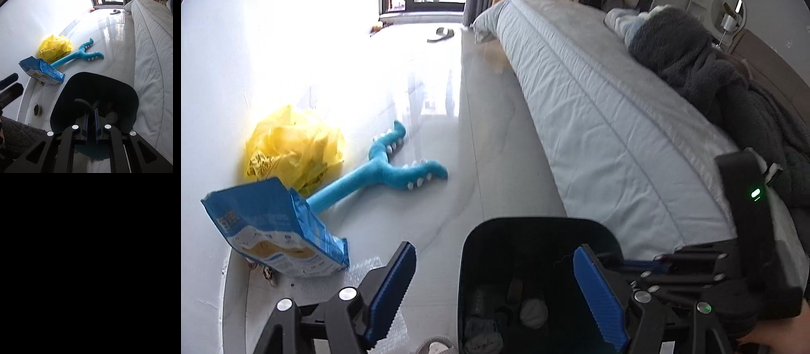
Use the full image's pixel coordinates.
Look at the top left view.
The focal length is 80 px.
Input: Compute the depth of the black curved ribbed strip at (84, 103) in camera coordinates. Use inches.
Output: 4.0 in
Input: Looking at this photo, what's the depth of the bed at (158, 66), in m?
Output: 0.107 m
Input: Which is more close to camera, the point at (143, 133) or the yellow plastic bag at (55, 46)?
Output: the point at (143, 133)
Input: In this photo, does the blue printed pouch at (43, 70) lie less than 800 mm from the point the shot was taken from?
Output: yes
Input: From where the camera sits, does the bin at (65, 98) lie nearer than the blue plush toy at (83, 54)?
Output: yes
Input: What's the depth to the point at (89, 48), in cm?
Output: 69.1 cm
